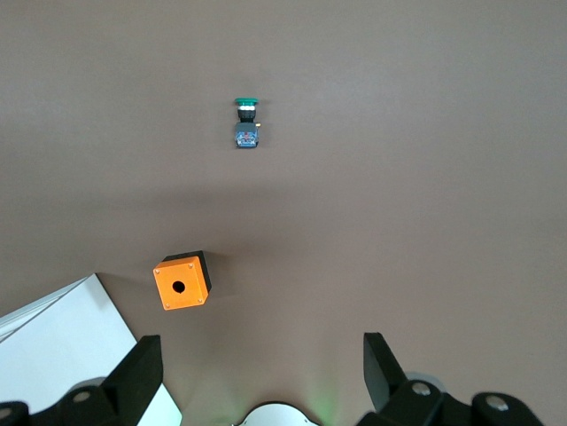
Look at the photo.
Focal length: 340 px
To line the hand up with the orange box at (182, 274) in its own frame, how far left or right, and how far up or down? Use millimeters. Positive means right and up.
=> (-159, -88)
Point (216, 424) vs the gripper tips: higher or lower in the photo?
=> lower
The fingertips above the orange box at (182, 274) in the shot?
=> no
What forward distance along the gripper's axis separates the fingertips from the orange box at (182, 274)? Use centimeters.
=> 40.4
